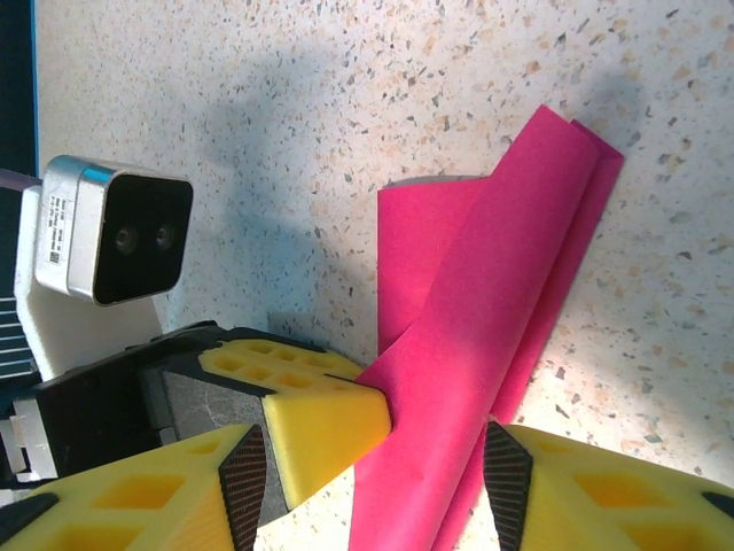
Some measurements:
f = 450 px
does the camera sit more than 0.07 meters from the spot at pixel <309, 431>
Yes
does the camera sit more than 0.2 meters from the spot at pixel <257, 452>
No
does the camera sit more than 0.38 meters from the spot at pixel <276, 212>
No
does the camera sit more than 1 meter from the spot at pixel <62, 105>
No
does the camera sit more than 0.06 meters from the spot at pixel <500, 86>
Yes
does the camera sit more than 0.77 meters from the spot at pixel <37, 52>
No
